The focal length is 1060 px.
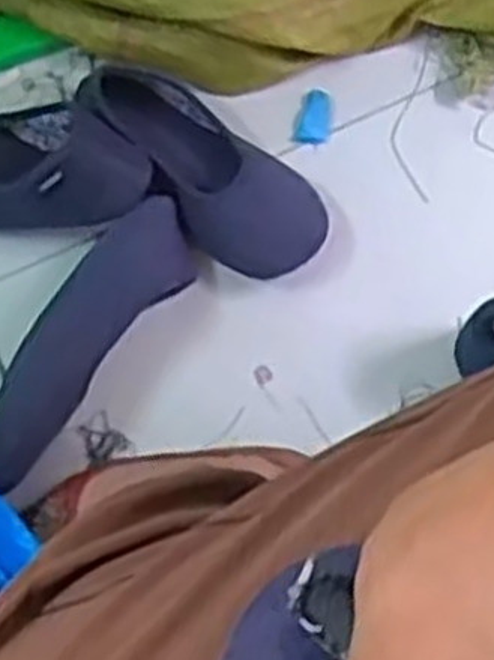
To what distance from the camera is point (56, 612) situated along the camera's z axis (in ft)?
1.346

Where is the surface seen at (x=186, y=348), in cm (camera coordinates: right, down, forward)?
(-4.8, 1.3, 89.4)

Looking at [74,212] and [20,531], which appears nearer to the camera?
[20,531]

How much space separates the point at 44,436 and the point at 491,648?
619mm

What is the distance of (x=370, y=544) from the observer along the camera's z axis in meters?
0.286

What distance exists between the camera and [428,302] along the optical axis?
88.1 cm

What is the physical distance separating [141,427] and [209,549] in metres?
0.504

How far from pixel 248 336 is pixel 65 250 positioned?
173 millimetres

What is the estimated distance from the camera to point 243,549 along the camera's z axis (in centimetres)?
37.3

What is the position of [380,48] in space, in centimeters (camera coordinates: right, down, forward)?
(12.1, -25.7, 94.5)

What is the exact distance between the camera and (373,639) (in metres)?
0.263

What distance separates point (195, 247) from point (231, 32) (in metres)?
0.192

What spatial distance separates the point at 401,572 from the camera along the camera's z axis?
26.8 cm

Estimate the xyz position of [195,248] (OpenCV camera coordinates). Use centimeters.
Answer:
(-4.1, -6.8, 88.8)

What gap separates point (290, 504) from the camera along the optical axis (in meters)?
0.387

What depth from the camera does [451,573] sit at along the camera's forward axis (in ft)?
0.852

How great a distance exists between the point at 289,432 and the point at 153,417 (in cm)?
10.9

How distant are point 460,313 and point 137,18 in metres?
0.377

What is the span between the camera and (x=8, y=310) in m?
0.921
